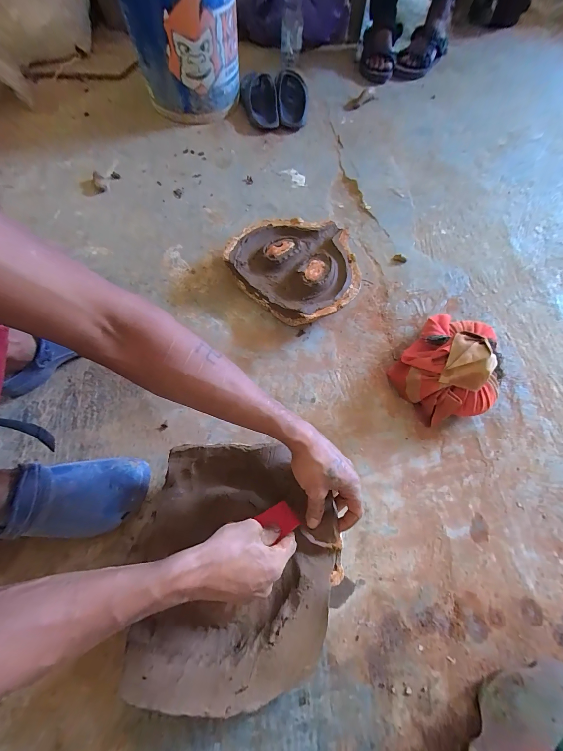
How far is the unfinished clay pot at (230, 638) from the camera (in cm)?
39.6
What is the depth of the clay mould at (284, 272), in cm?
61.8
